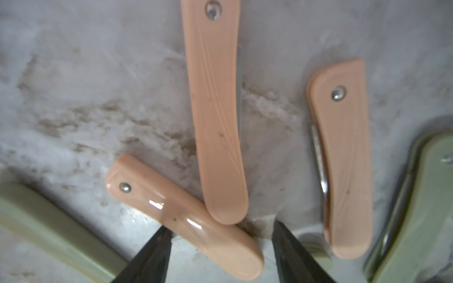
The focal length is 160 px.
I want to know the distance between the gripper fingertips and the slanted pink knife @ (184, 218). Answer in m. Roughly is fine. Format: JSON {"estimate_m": 0.03}
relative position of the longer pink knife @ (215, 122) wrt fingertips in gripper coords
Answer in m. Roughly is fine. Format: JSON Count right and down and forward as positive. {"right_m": 0.00, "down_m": -0.06, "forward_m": 0.00}
